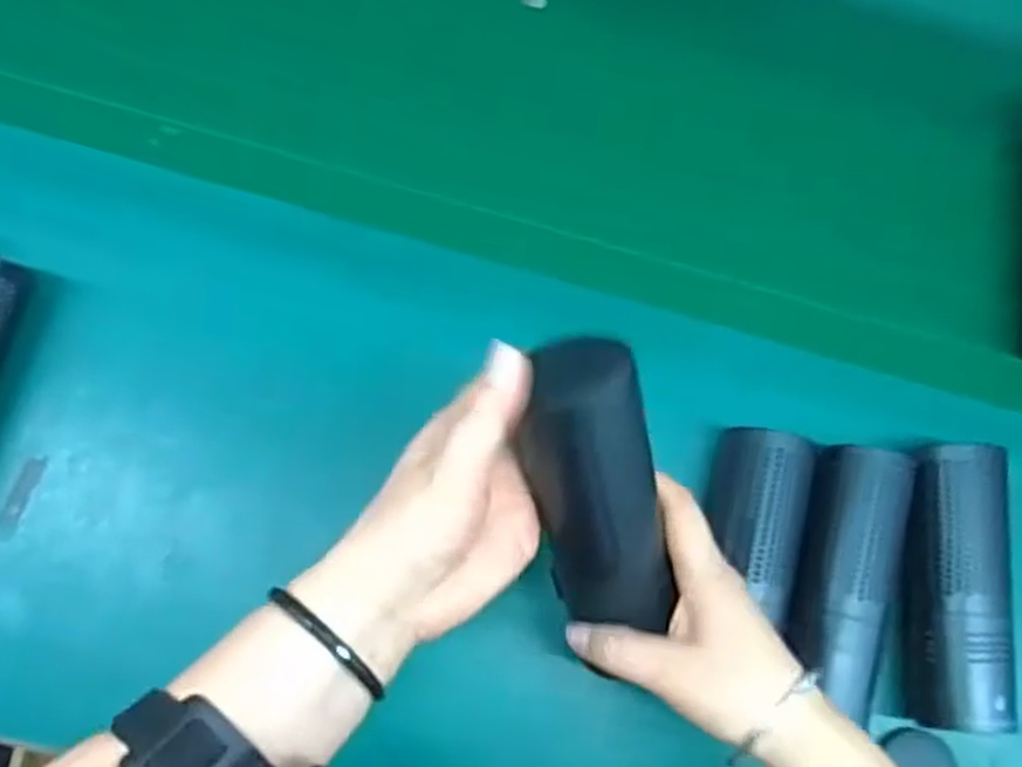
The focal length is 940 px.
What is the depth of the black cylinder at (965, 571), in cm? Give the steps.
Opposite edges: (950, 443), (960, 732)
Real span ≈ 16.9 cm
Apparent span = √((960 − 950)² + (732 − 443)²) = 289 px
Depth = focal length × real span / apparent span = 940 × 16.9 / 289 = 55.0 cm
